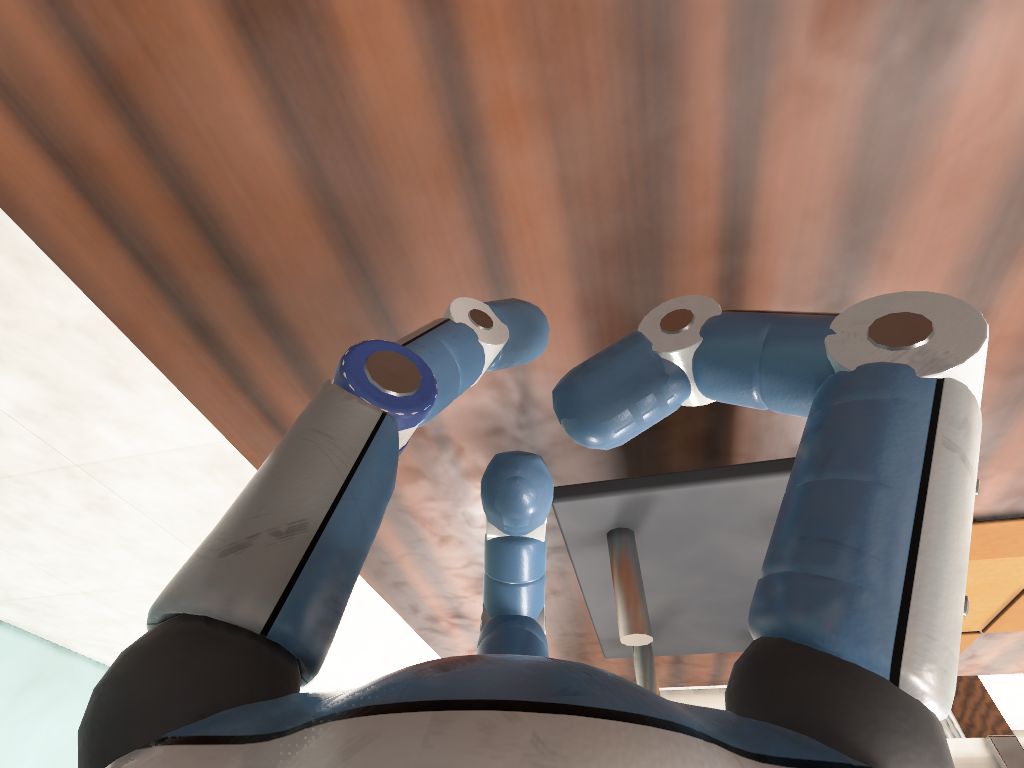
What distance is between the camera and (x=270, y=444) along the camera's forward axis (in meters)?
0.275

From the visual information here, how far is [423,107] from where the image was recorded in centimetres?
15.6

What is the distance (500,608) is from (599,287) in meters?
0.130

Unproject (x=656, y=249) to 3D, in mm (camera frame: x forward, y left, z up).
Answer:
(187, -57, 53)

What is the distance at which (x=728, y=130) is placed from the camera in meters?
0.157

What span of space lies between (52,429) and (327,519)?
1926 millimetres

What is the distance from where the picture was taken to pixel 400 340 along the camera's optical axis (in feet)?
0.313

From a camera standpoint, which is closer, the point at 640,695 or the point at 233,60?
the point at 640,695

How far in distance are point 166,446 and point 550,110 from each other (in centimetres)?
171.3

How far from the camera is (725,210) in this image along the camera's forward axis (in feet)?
0.575

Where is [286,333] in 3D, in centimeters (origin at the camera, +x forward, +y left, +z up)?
(22.0, 10.6, 2.4)

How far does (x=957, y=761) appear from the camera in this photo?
5.148 ft

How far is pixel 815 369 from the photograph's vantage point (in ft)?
0.233

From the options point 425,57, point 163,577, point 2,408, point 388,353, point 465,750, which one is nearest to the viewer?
point 465,750

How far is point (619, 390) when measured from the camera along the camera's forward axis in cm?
8.9

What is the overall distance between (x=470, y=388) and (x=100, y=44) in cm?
17.9

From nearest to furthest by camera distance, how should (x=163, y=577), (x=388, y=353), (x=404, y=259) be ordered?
(x=388, y=353) → (x=404, y=259) → (x=163, y=577)

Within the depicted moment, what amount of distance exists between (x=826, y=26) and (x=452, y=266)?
0.142m

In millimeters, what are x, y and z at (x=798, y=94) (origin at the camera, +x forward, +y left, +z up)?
(150, -91, 92)

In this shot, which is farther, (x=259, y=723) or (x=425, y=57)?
(x=425, y=57)

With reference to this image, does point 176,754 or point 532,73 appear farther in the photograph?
point 532,73

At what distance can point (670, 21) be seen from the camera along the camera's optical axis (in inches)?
5.46

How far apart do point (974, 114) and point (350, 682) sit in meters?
3.645
